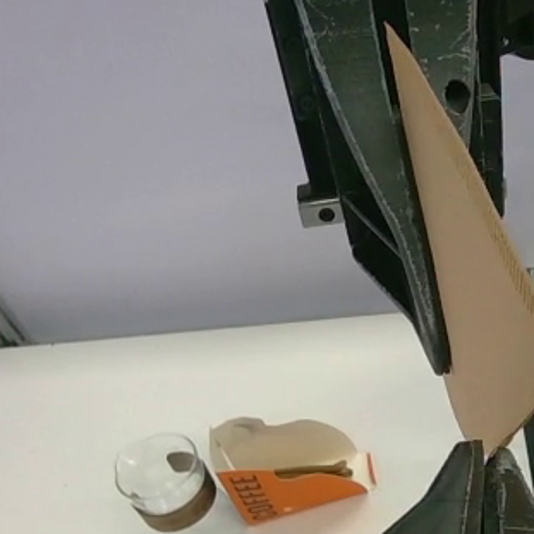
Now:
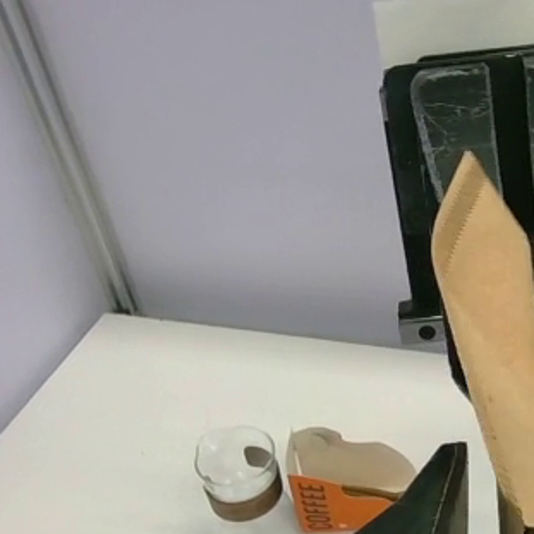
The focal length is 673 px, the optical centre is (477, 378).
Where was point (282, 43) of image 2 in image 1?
[100, 21]
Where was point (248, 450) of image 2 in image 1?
[170, 457]
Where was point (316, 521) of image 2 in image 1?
[259, 511]
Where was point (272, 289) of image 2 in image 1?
[162, 287]
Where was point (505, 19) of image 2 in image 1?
out of view
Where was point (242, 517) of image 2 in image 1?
[181, 525]
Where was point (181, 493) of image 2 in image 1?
[114, 516]
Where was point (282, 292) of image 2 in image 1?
[174, 288]
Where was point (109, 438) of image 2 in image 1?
[24, 478]
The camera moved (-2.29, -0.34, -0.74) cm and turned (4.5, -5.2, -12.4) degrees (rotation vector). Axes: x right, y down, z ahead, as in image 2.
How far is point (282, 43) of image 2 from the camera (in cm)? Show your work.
Same point in image 1: (100, 21)
Lens distortion: too large to triangulate
Depth ≈ 74.3 cm
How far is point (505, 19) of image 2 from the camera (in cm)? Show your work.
Same point in image 1: out of view, so can't triangulate
Depth ≈ 19.1 cm
